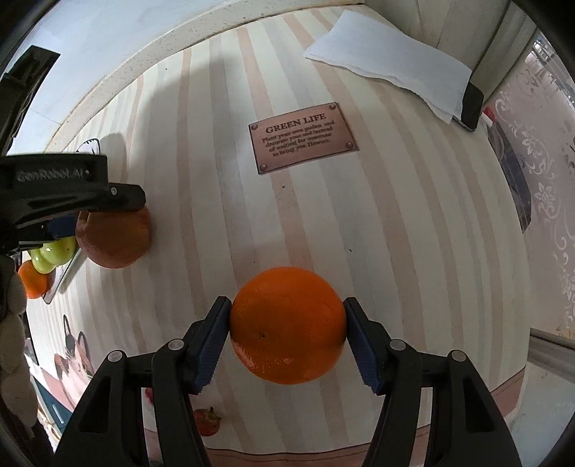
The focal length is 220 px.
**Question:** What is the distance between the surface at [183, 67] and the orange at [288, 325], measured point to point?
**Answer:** 11.9 inches or so.

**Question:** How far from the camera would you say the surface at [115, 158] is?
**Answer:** 7.5 inches, roughly.

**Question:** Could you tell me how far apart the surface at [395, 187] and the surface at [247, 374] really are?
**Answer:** Roughly 6.6 inches in a straight line.

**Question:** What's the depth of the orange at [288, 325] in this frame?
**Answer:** Looks like 3.6 inches.

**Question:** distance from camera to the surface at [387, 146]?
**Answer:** It's about 5.4 inches away.

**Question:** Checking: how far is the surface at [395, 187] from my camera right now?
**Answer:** Roughly 5.3 inches from the viewpoint.

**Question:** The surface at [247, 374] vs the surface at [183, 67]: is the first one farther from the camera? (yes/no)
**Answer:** no

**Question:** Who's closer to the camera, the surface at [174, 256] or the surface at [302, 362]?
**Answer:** The surface at [302, 362], it seems.

